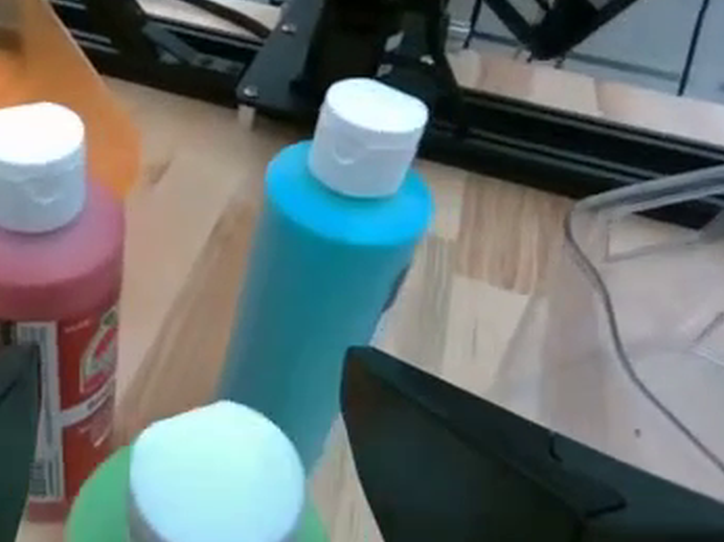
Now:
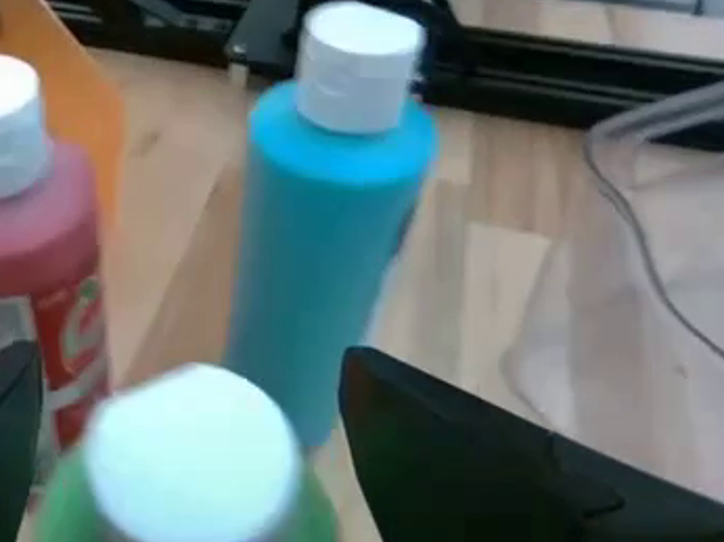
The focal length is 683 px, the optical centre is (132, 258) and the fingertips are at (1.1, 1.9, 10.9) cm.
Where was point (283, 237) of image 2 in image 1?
[290, 284]
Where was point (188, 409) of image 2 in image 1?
[215, 437]
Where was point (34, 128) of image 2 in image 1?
[77, 173]
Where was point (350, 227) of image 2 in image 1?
[350, 280]
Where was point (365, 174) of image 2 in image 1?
[368, 235]
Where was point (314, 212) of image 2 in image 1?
[320, 265]
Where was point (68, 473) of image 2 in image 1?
[97, 487]
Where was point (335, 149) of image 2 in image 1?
[343, 210]
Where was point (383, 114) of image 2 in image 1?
[388, 181]
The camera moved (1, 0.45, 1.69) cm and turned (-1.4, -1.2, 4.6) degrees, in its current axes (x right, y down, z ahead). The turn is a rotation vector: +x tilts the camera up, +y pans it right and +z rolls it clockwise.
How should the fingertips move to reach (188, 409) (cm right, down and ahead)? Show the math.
Same point in image 1: (215, 437)
Lens distortion: small
Corrected for the turn = (215, 437) rotated by (1.4, 1.2, -4.6) degrees = (242, 412)
Parallax in x = 242 − 188 = 54 px
Pixels from centre = 242 − 132 = 110 px
Depth = (focal length × move right − pixels from centre × move ahead) ÷ parallax = (683 × 1 − 110 × 1.69) ÷ 54 = (683 − 185.9) ÷ 54 = 497.1 ÷ 54 = 9.2 cm
Right of the camera = (x − centre x) × depth ÷ focal length = (188 − 132) × 9.2 ÷ 683 = 0.8 cm
Down from the camera = (y − centre y) × depth ÷ focal length = (409 − 258) × 9.2 ÷ 683 = 2.0 cm
Offset = (right, down, depth) − fingertips = (0.8, 2.0, 9.2) − (1.1, 1.9, 10.9) = (-0.3, 0.1, -1.7) cm
Between the fingers? yes
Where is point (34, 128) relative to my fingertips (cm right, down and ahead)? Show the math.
Same point in image 1: (77, 173)
Lens distortion: small
Corrected for the turn = (77, 173) rotated by (1.4, 1.2, -4.6) degrees = (84, 160)
Parallax in x = 84 − 34 = 50 px
Pixels from centre = 84 − 132 = -48 px
Depth = (focal length × move right − pixels from centre × move ahead) ÷ parallax = (683 × 1 − (-48) × 1.69) ÷ 50 = (683 − (-81.12)) ÷ 50 = 764.12 ÷ 50 = 15.3 cm
Right of the camera = (x − centre x) × depth ÷ focal length = (34 − 132) × 15.3 ÷ 683 = -2.2 cm
Down from the camera = (y − centre y) × depth ÷ focal length = (128 − 258) × 15.3 ÷ 683 = -2.9 cm
Offset = (right, down, depth) − fingertips = (-2.2, -2.9, 15.3) − (1.1, 1.9, 10.9) = (-3.3, -4.8, 4.4) cm
Between the fingers? no
